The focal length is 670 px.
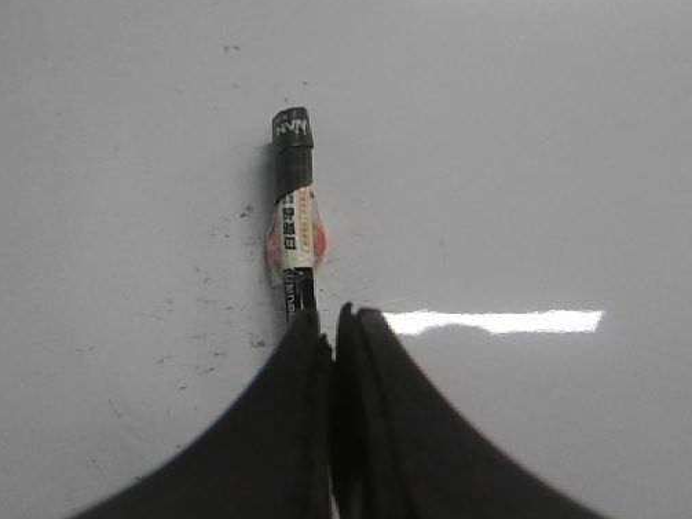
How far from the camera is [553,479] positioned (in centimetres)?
33.1

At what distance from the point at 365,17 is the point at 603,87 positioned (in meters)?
0.134

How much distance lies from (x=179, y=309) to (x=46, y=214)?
85 millimetres

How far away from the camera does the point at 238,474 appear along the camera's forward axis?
69mm

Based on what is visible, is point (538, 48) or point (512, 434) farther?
point (538, 48)

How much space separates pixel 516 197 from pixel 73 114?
0.778 ft

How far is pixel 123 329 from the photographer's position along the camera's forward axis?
13.31 inches

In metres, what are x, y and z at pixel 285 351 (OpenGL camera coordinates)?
(-0.009, -0.014, -0.107)

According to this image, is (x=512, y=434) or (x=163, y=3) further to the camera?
(x=163, y=3)

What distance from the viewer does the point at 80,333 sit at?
0.338 meters

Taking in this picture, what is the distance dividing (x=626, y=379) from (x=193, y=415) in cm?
21.1

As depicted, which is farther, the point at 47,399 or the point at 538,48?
the point at 538,48

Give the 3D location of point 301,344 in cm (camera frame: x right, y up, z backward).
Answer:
(-0.7, -1.4, -10.9)

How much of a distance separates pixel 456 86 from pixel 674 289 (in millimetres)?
152

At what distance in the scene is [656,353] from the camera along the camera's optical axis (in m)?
0.341

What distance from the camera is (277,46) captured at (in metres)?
0.360

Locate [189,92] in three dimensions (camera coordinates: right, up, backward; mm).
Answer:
(-84, 89, -356)

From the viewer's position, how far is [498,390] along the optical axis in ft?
1.106

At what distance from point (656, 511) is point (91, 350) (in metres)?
0.280

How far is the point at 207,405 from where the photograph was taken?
1.095 feet

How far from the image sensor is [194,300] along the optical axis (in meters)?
0.341
